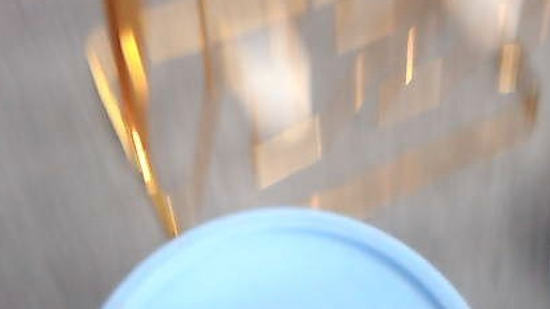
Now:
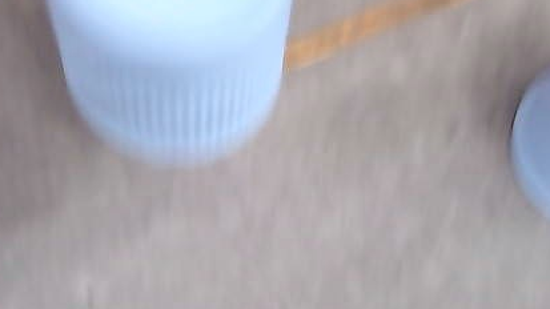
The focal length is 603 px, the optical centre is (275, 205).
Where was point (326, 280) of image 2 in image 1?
out of view
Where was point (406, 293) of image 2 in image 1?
out of view
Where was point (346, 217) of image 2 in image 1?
out of view
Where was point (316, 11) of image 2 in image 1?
[359, 168]
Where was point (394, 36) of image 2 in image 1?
[432, 184]
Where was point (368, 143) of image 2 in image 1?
hidden
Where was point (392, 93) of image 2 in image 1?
[436, 234]
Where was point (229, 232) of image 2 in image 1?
out of view
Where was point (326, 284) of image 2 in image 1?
out of view
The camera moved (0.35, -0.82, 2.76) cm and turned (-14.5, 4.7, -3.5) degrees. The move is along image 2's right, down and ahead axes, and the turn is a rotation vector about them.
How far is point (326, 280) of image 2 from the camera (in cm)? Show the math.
In image 1: out of view, so can't triangulate
Estimated depth ≈ 29.1 cm
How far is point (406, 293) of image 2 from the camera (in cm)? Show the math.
In image 1: out of view, so can't triangulate
Estimated depth ≈ 30.0 cm
